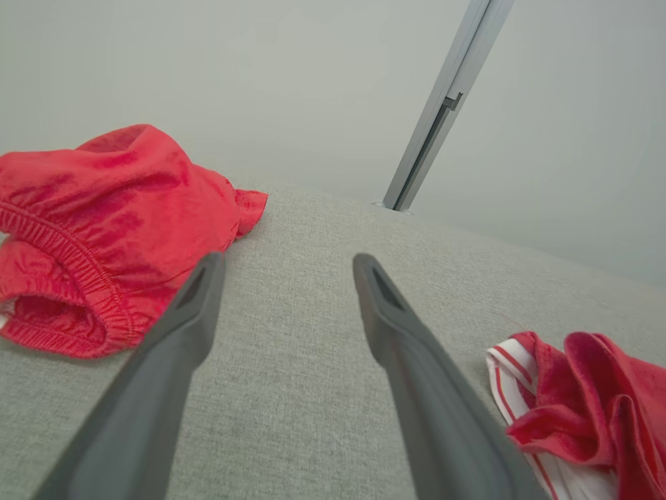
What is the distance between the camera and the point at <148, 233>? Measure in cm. 19.8 centimetres.
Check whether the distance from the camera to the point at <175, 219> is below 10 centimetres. Nope.
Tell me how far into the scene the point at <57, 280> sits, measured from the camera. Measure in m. 0.184 metres.
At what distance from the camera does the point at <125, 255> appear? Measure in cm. 19.1 centimetres.
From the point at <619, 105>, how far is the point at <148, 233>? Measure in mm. 852 millimetres.
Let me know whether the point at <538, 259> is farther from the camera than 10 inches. Yep.
